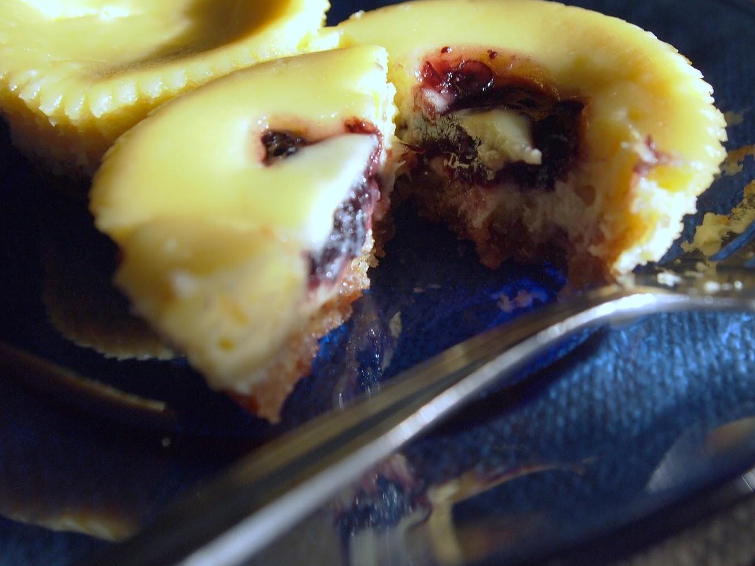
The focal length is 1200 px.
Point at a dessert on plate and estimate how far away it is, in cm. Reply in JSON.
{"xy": [546, 129], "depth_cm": 18.6}
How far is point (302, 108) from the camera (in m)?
0.178
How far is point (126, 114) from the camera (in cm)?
19.1
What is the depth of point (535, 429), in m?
0.160
